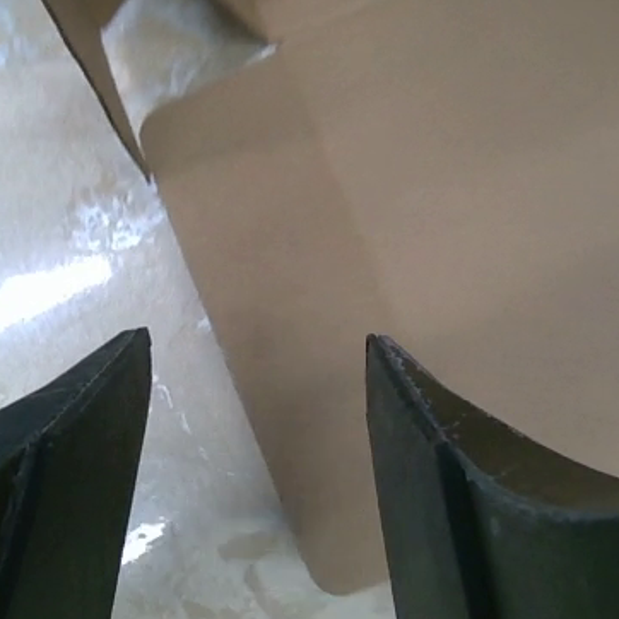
side-to-side offset of the box at x=527, y=151 from fingertips
right: 88 mm

Does the TCP fall short of the box at x=527, y=151 after 200 mm along its heading?
nope

